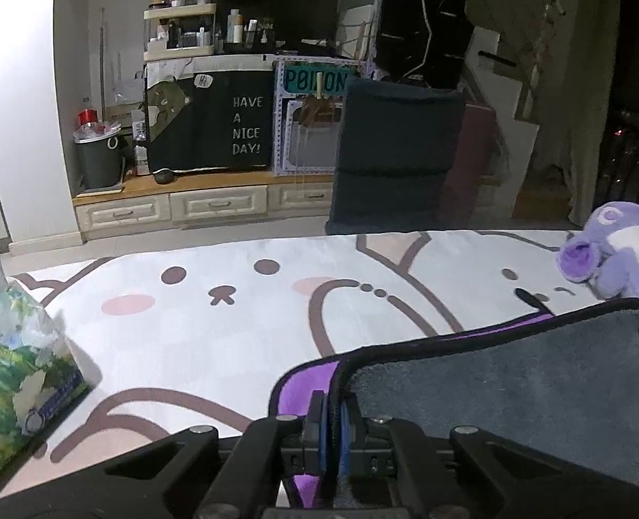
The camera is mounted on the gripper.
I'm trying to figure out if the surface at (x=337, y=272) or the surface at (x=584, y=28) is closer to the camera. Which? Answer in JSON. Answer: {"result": "surface at (x=337, y=272)"}
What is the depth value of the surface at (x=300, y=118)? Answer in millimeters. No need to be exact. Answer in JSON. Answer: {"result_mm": 1800}
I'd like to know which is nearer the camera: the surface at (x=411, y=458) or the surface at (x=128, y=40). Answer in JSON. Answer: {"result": "surface at (x=411, y=458)"}
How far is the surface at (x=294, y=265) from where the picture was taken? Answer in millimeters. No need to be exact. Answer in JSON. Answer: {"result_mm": 376}
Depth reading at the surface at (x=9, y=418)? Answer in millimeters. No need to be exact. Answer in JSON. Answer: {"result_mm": 161}
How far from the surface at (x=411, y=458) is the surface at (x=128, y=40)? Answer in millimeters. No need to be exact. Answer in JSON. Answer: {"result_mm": 2309}
